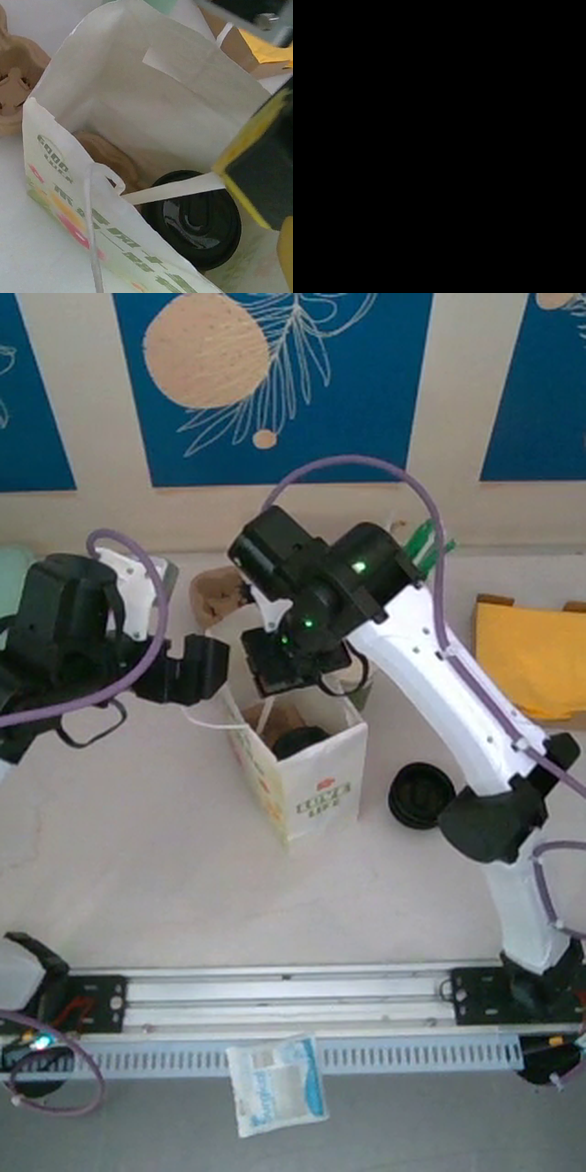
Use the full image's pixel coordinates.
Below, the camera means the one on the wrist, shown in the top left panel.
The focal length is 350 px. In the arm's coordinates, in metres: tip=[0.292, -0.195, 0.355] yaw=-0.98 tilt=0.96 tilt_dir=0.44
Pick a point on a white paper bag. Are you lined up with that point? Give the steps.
White paper bag: pixel (106, 72)
Where the gripper would land if lowered vertically: (41, 280)
Error right in the picture ≈ 0.039 m
Error up in the picture ≈ 0.169 m
Picture right, in the arm's axes = (cos(yaw), sin(yaw)) = (cos(-0.98), sin(-0.98)) = (0.557, -0.830)
Picture up, in the arm's axes = (-sin(yaw), cos(yaw)) = (0.830, 0.557)
Move = error right * picture right + error up * picture up = 0.039 * (0.557, -0.830) + 0.169 * (0.830, 0.557) = (0.162, 0.062) m
New position = tip + move = (0.292, -0.195) + (0.162, 0.062) = (0.454, -0.133) m
Distance to move = sqrt(0.162^2 + 0.062^2) = 0.173 m
Lined up (within 0.02 m)? 0.173 >= 0.02, so no
